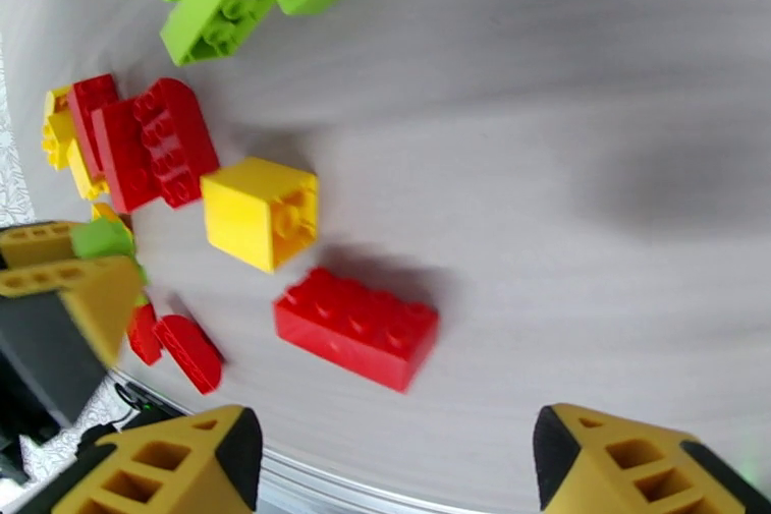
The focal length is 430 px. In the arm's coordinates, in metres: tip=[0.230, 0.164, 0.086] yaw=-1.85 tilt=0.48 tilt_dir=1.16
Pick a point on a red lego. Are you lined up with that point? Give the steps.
Red lego: pixel (355, 328)
Where the gripper would land: (505, 276)
Offset right in the image ~ -0.048 m
Offset up in the image ~ -0.020 m
Image right, in the arm's axes = (cos(yaw), sin(yaw)) = (cos(-1.85), sin(-1.85)) = (-0.276, -0.961)
Image up, in the arm's axes = (-sin(yaw), cos(yaw)) = (0.961, -0.276)
Move = offset right * image right + offset up * image up = -0.048 * (-0.276, -0.961) + (-0.020) * (0.961, -0.276) = (-0.006, 0.052) m
Goal = tip + move = (0.230, 0.164) + (-0.006, 0.052) = (0.224, 0.216) m
Distance to move = sqrt((-0.006)**2 + 0.052**2) = 0.052 m
Lined up (within 0.02 m)? 0.052 >= 0.02, so no
